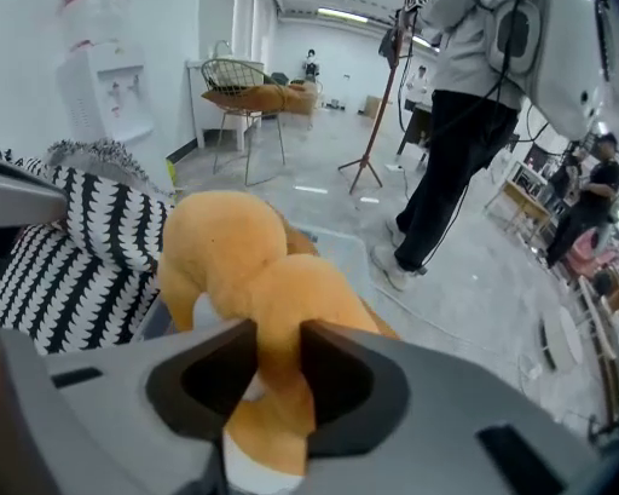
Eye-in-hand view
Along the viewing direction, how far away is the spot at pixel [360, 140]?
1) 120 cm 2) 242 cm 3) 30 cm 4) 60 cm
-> 2
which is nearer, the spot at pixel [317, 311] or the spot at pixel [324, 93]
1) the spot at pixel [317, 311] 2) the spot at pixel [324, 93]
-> 1
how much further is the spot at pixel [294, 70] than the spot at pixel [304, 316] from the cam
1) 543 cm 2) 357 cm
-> 2
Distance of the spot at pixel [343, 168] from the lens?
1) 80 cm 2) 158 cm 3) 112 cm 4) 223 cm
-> 2
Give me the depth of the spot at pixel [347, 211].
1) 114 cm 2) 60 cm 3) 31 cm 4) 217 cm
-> 1
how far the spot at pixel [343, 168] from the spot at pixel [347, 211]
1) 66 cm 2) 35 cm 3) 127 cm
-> 1
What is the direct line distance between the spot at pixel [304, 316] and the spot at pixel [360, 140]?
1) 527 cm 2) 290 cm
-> 2
